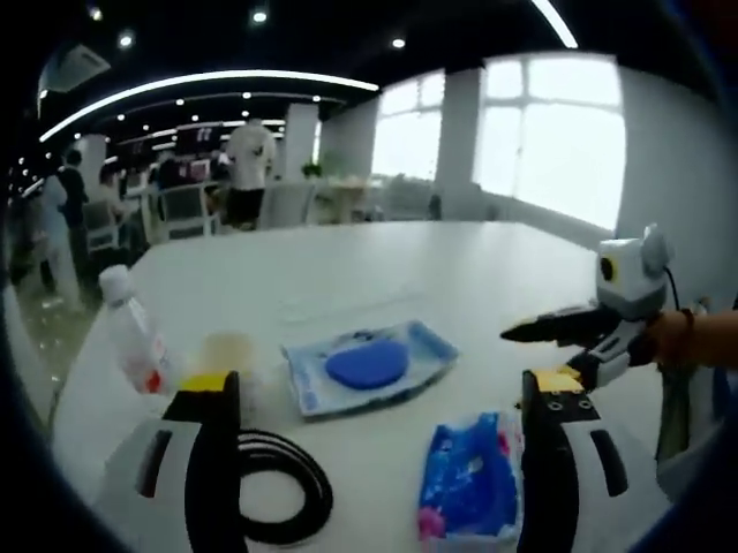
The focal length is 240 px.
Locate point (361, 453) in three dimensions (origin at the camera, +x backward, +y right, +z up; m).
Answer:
(-0.184, -0.016, -0.174)

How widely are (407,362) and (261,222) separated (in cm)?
131.1

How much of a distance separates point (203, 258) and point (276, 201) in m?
0.91

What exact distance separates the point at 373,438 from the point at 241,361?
0.15 m

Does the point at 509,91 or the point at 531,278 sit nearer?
the point at 531,278

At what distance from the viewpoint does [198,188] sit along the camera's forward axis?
5.016 feet

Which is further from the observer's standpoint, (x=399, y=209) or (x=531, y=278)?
(x=399, y=209)

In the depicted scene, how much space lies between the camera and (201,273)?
478 millimetres

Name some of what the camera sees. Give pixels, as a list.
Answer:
- coiled black cable [277, 490]

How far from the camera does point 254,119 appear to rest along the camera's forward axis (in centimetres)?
188.9

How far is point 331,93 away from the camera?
14.025ft

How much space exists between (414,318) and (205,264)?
1.769ft

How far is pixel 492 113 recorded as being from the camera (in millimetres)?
2138

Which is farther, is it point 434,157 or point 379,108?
point 379,108

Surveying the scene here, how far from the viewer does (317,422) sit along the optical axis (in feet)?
0.69

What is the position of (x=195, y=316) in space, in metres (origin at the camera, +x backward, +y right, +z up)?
(-0.334, -0.321, -0.081)

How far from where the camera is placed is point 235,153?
6.085ft

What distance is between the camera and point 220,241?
0.71 meters
